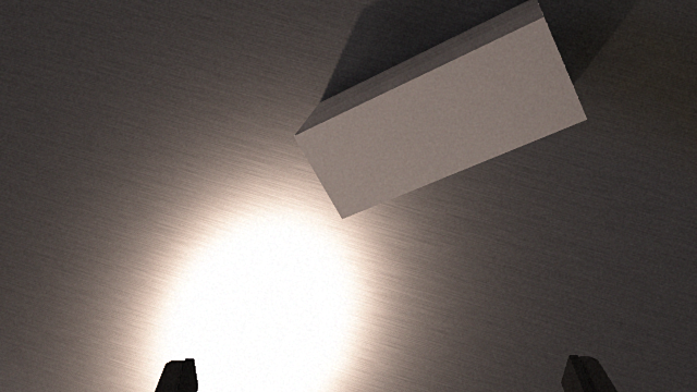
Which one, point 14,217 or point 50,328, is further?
point 50,328

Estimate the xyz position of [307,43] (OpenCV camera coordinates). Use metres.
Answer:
(-0.013, -0.049, 0.209)

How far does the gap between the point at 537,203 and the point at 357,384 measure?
108mm

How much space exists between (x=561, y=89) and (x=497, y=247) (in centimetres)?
7.5

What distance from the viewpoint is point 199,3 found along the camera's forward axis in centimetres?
21.0

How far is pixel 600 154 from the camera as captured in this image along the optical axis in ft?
0.676

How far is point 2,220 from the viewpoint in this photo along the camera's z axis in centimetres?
26.6

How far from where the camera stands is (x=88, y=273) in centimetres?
26.9

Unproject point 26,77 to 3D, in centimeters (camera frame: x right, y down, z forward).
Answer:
(-11.7, -4.3, 23.5)

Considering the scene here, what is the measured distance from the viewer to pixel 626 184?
0.685ft

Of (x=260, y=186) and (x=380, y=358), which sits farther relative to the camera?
(x=380, y=358)

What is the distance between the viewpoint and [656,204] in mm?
210

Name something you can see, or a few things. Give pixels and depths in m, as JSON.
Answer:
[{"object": "block", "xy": [441, 111], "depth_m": 0.177}]

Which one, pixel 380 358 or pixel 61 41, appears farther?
pixel 380 358

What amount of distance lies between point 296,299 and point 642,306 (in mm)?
126

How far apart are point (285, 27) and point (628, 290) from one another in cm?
14.7

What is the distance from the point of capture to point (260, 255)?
0.248m

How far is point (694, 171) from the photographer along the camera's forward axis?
7.98 inches
